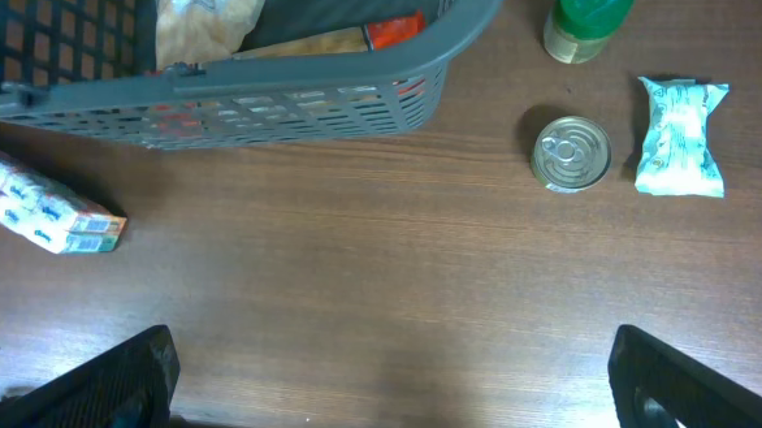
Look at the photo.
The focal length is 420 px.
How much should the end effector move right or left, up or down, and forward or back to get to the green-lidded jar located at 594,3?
Should be 7.2 inches to the right, 2.7 inches up and 14.0 inches forward.
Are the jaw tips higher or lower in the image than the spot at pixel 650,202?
The jaw tips are lower in the image.
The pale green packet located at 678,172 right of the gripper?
Yes
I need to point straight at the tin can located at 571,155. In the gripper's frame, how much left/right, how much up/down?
To center the tin can located at 571,155 on the tool axis, the gripper moves 7.0 inches to the right and 2.9 inches down.
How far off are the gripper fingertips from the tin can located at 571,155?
It measures 15.2 inches.
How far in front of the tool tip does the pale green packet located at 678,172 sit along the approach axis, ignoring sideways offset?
Around 12.4 inches to go.
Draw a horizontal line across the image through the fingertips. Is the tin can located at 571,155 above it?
Yes.
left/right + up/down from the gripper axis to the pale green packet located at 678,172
The in-plane displacement from the gripper axis to the pale green packet located at 678,172 amounts to 10.9 inches to the right and 3.3 inches down.
